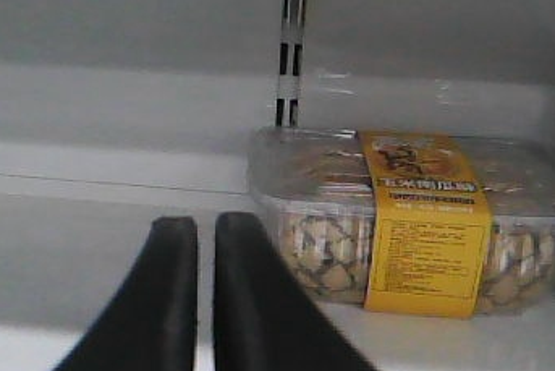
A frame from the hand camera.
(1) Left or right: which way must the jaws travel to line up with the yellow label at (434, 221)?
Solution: Looks like right.
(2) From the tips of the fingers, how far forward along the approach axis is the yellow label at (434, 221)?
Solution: 0.351 meters from the fingertips.
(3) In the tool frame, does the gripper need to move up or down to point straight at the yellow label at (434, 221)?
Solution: Go down.
